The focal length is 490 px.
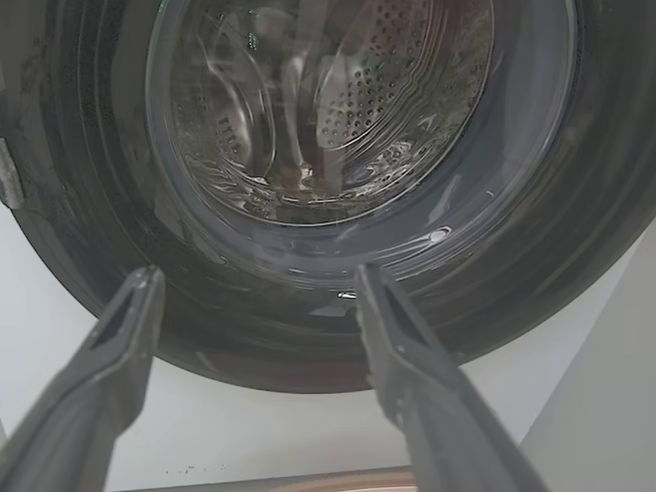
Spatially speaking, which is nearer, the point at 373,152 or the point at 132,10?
the point at 132,10

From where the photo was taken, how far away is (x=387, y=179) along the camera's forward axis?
461 millimetres

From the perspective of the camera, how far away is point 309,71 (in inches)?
15.36

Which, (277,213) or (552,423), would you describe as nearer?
(277,213)

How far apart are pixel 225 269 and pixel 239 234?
33 millimetres

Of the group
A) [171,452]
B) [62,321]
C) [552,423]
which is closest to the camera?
[62,321]

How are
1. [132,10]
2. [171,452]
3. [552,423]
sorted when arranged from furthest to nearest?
[552,423], [171,452], [132,10]

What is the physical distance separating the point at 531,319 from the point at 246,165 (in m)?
0.29

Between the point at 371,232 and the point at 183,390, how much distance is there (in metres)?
0.24

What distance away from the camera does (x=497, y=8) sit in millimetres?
373

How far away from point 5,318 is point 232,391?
22.4cm

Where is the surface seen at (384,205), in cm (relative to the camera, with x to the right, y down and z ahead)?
(5.2, -3.8, 46.9)

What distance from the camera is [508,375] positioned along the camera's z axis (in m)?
0.58

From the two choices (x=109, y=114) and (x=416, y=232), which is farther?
(x=416, y=232)

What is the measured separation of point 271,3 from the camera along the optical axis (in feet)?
1.14

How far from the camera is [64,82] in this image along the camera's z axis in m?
0.29

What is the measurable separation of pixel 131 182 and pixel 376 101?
0.21 m

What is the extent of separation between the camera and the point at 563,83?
379 millimetres

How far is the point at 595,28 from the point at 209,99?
0.27 m

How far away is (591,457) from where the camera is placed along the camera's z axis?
73.8 centimetres

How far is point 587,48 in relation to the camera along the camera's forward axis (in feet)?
1.18

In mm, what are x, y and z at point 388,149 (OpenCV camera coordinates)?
(53, -86, 449)

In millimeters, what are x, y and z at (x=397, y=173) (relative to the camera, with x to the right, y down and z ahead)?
(63, -66, 461)
